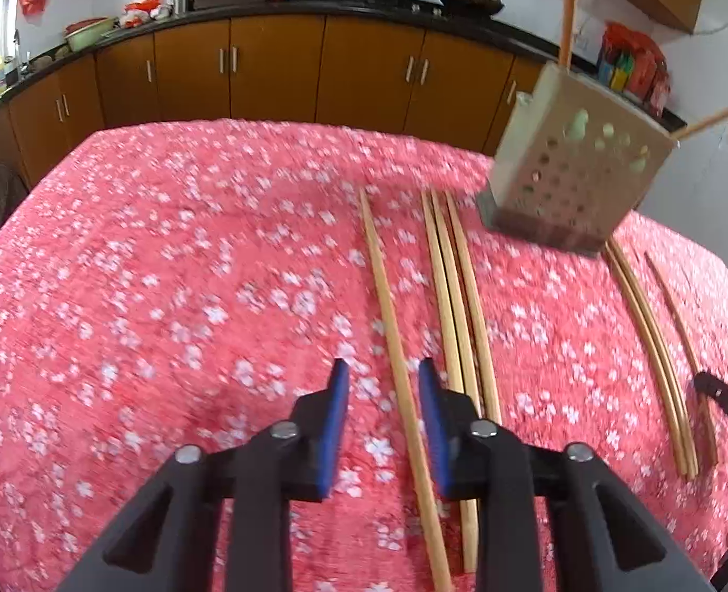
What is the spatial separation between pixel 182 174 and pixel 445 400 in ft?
0.902

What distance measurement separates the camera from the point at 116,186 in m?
0.223

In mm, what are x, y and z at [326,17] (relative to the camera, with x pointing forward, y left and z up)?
(845, 155, 1003)

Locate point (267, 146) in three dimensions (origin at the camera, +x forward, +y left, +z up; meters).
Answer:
(0.280, 0.095, 0.143)

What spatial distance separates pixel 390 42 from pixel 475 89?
39.5 centimetres

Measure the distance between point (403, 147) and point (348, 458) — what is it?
0.959 feet

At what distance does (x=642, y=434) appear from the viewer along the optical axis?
0.138 metres

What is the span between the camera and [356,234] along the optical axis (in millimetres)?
216

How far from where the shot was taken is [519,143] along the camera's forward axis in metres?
0.192

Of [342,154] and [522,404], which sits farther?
[342,154]

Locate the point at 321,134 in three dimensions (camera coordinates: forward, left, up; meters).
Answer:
(0.307, 0.047, 0.168)

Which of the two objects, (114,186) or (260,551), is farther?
(114,186)

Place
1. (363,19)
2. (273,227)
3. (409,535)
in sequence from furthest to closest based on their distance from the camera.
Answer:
(363,19) > (273,227) > (409,535)

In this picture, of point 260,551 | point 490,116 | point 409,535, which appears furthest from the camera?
point 490,116

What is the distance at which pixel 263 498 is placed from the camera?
5.5 centimetres

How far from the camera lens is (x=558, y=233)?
23.3 centimetres

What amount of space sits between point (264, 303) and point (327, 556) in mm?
129

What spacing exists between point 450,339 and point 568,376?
8.1 centimetres

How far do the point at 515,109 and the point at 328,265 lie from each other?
17.9cm

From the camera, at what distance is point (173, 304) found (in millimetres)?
161

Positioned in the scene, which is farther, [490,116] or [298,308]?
[490,116]

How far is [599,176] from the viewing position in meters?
0.183

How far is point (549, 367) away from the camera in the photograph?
0.167 meters
